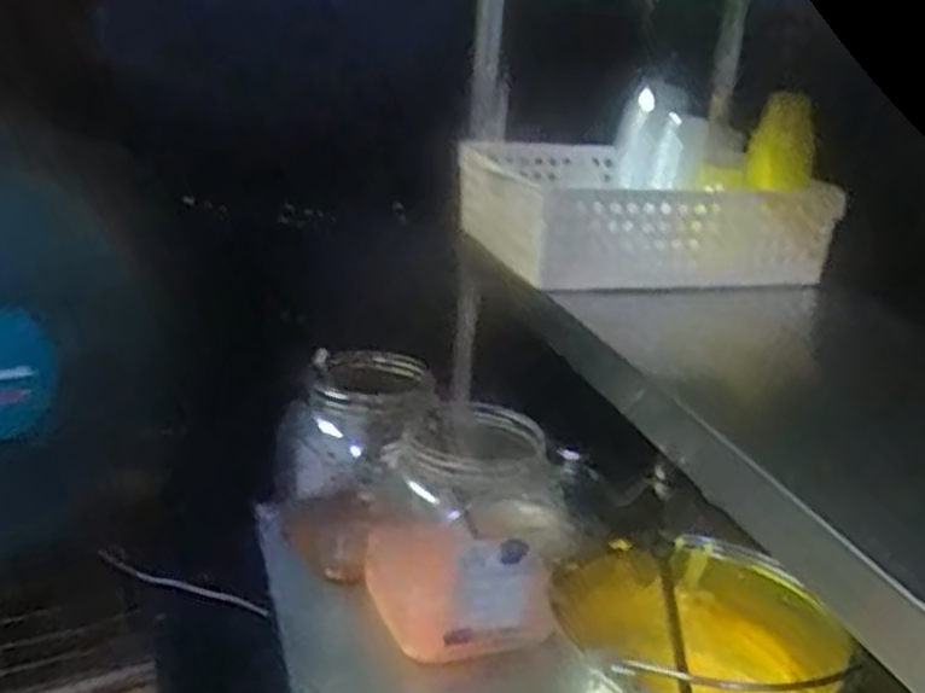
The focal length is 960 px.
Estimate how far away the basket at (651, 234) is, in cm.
87.3
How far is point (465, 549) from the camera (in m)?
0.760
